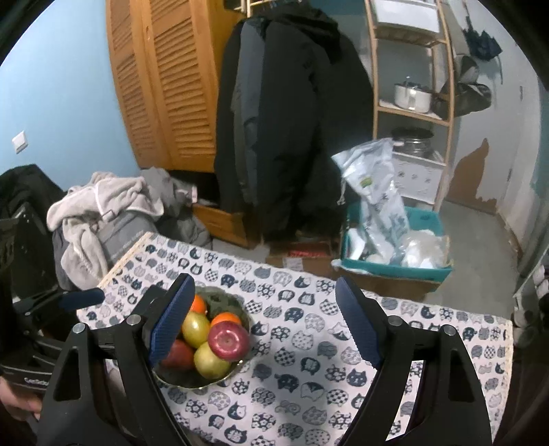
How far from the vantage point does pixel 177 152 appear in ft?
2.910

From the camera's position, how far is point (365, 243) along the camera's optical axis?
59.2 cm

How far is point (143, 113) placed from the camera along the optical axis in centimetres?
82.8

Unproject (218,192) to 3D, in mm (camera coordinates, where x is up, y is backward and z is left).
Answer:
(159, -1108, 252)

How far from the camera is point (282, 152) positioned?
542 mm

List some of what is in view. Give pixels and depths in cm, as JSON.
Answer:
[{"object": "bowl", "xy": [202, 379], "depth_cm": 29.4}]

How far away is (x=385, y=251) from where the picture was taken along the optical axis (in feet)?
1.764

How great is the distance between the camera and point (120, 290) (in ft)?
1.619

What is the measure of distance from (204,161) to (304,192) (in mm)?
439

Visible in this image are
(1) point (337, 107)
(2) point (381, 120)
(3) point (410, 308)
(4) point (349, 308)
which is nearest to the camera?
(4) point (349, 308)

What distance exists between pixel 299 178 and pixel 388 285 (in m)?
0.421

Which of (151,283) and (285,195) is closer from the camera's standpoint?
(151,283)

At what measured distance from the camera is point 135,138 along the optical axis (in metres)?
0.979

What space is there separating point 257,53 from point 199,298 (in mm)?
669

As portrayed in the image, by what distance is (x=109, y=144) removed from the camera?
913mm

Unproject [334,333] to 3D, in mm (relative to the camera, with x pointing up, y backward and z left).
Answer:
(-219, -360, -136)

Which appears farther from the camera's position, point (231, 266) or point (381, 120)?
point (381, 120)
